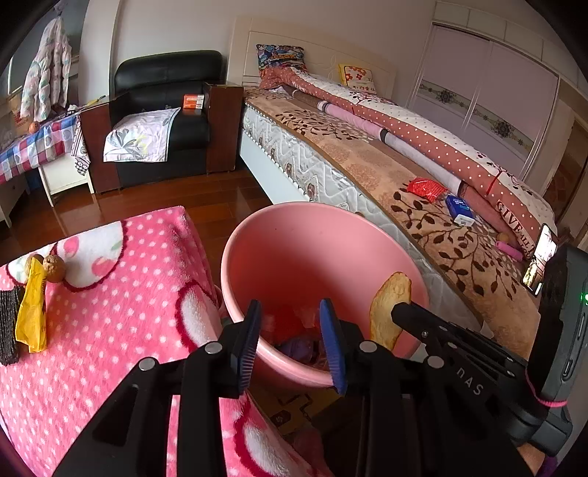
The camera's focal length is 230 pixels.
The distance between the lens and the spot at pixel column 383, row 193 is 458 mm.
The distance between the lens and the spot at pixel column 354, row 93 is 786 mm.
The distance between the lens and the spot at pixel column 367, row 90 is 1608 mm.
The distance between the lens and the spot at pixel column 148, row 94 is 1009 mm.
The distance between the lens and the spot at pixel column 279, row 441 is 136 mm.
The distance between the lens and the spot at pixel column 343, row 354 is 75 mm.
